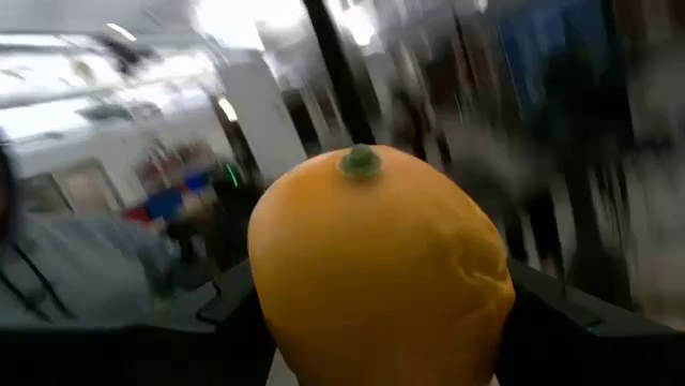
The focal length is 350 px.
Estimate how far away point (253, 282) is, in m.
0.074
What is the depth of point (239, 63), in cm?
412.2
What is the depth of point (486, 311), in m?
0.069
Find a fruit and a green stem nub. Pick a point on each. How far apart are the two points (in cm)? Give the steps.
Fruit: pixel (379, 253), depth ≈ 6.5 cm
Green stem nub: pixel (360, 164), depth ≈ 7.2 cm
Difference in the image plane ≈ 1.8 cm
Depth difference = 7.2 − 6.5 = 0.7 cm
Total distance = √(difference in the image plane² + depth difference²) = √(1.8² + 0.7²) = 1.9 cm
